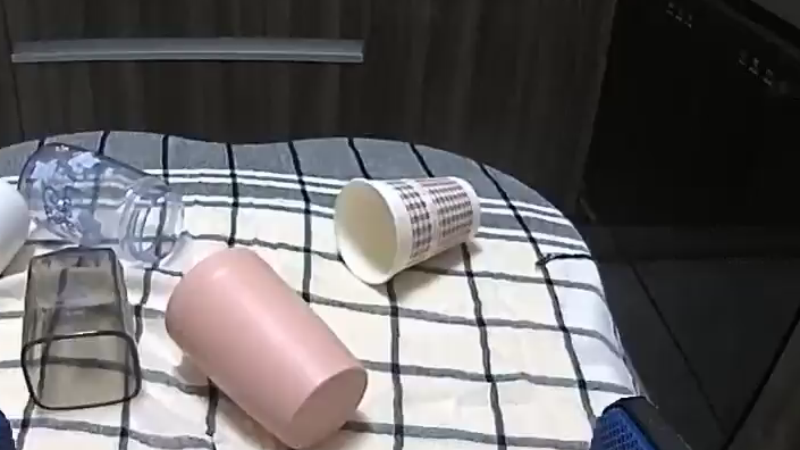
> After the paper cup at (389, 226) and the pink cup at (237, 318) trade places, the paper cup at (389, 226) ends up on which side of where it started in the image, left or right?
Left.
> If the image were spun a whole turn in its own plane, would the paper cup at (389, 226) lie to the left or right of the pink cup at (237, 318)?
Right.
